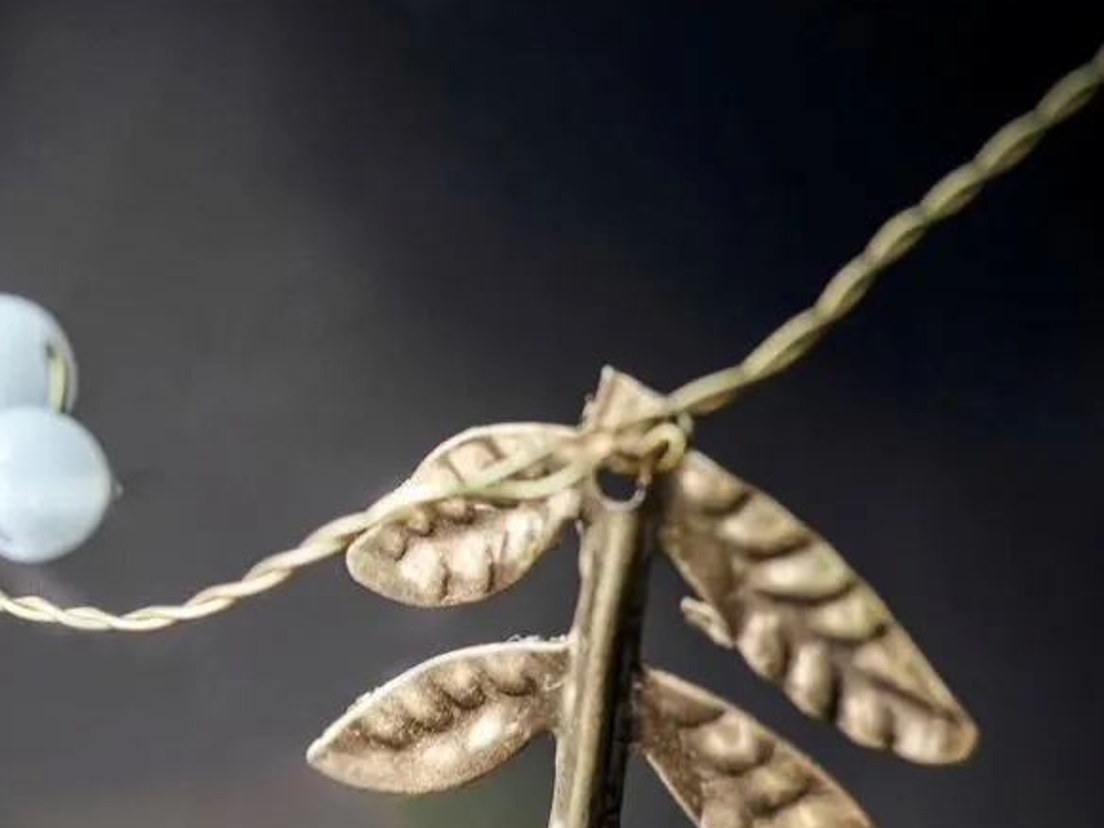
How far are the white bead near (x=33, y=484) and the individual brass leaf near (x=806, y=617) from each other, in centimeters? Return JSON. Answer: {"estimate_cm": 3.4}
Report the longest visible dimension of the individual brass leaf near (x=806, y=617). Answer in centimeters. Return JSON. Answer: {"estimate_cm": 1.3}
